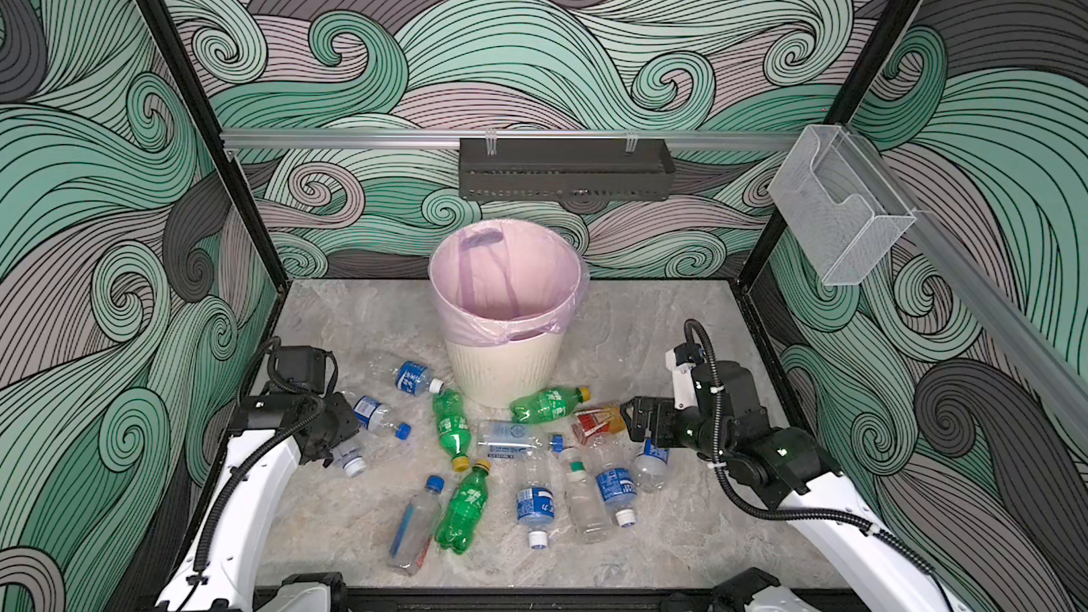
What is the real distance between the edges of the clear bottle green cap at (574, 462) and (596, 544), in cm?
13.9
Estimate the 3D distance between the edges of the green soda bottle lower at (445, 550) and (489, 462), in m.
0.164
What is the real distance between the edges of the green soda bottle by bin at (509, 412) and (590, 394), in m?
0.168
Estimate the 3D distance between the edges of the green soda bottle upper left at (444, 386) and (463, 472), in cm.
17.1
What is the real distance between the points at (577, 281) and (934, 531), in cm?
66.6
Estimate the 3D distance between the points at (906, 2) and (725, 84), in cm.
26.8
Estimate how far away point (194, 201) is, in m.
0.928
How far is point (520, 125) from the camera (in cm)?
96.7
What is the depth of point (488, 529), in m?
0.847
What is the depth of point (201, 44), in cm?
85.1
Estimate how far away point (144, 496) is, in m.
0.795
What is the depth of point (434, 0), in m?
0.803
